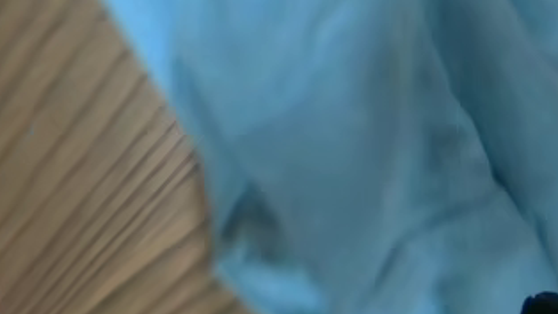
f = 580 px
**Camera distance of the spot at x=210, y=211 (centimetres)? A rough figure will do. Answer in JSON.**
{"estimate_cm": 18}

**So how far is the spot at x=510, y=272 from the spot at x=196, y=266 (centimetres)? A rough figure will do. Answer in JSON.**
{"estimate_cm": 9}

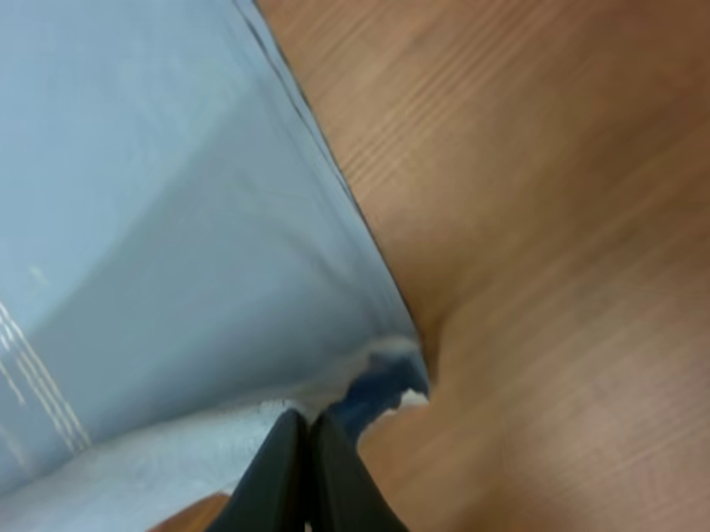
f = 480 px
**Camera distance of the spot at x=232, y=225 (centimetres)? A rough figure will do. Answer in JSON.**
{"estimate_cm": 25}

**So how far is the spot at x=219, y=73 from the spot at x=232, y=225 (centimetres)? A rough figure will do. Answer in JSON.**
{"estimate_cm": 8}

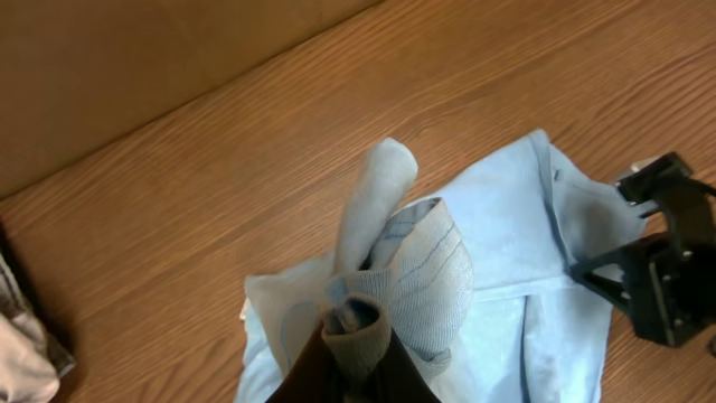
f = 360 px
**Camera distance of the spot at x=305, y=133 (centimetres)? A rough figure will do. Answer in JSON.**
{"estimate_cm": 42}

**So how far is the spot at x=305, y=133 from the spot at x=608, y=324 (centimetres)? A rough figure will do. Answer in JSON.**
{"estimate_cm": 38}

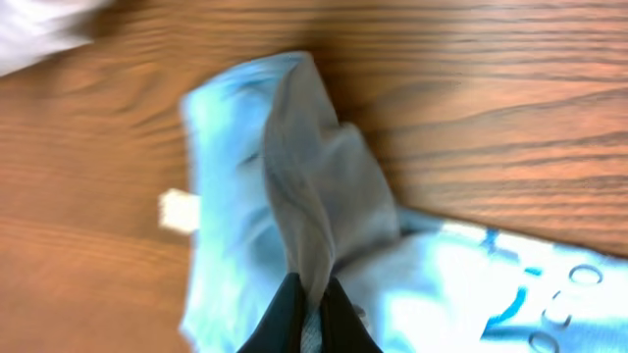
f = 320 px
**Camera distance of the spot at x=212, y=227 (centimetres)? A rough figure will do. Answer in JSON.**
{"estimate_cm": 21}

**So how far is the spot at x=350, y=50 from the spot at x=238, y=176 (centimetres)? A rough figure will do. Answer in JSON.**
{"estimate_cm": 9}

